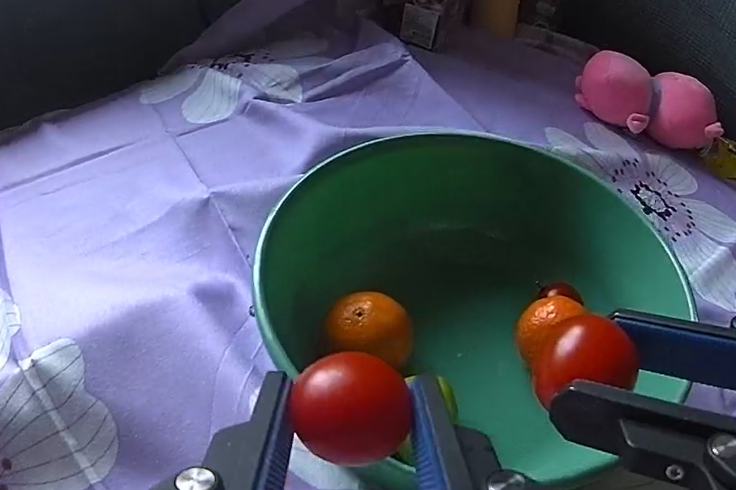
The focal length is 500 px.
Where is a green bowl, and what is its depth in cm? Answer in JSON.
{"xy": [457, 225], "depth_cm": 30.8}
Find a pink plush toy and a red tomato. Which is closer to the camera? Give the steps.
Pink plush toy: pixel (673, 108), depth ≈ 45.9 cm
Red tomato: pixel (348, 405), depth ≈ 10.3 cm
Compare the depths: 10.3 < 45.9
Answer: red tomato
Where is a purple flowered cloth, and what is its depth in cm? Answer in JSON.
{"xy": [28, 320], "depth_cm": 23.5}
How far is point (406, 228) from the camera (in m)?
0.303
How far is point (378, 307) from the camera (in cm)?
23.9
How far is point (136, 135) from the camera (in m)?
0.404
